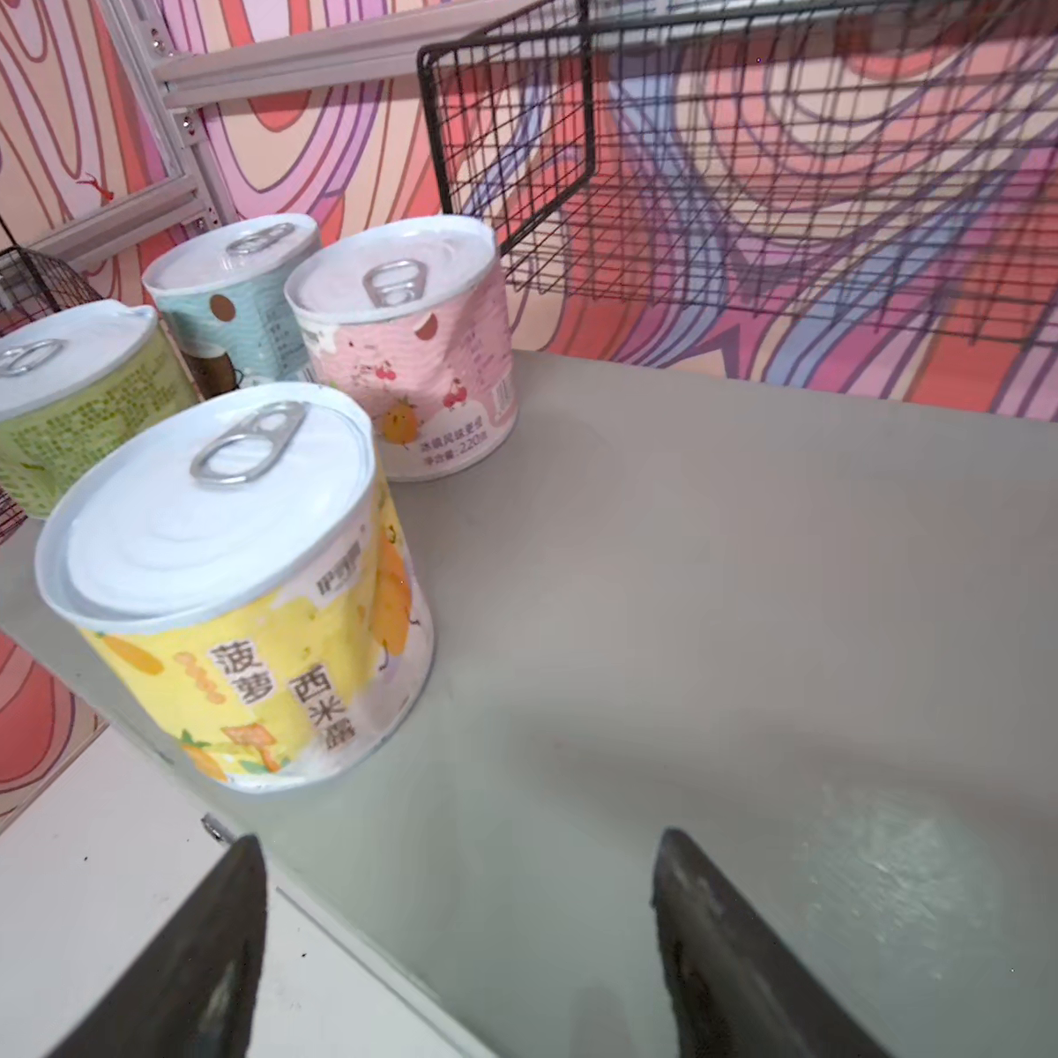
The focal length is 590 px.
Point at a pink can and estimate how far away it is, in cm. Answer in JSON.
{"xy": [398, 299], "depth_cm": 18.9}
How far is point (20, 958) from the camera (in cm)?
47.8
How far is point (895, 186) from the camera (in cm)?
32.2
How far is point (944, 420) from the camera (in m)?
0.19
